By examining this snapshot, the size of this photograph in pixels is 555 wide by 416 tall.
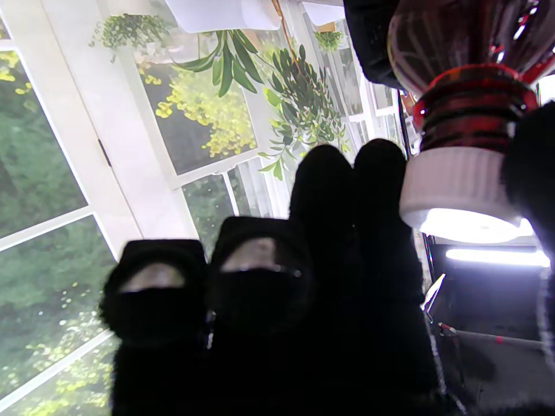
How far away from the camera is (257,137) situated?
25.65 inches

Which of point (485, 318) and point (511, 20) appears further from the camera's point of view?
point (485, 318)

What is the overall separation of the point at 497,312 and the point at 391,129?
7.901 feet

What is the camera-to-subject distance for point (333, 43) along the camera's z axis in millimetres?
944

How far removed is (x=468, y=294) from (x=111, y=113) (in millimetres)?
3298

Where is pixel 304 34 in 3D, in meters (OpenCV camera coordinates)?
(0.071, -0.454, 0.819)

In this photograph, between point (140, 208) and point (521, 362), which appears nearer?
point (140, 208)

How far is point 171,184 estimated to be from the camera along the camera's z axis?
0.522 m

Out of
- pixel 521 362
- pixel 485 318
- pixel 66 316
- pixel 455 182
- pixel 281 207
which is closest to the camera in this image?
pixel 455 182

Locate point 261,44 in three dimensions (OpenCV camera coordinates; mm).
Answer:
(-34, -345, 664)

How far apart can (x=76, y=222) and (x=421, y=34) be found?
1.520 ft

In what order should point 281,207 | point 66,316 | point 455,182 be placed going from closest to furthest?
point 455,182, point 66,316, point 281,207

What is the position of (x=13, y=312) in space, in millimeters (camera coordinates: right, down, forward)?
(-313, 125, 390)

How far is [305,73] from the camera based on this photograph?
80.9 centimetres

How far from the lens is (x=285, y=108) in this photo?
723 mm

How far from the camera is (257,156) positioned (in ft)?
2.141

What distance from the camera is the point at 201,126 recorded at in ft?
1.816

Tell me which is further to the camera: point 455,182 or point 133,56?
point 133,56

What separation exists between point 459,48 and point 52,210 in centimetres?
46.9

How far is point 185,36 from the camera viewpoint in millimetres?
524

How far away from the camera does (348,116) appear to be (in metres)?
0.985

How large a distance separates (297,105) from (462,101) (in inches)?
28.21

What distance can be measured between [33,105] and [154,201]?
189mm
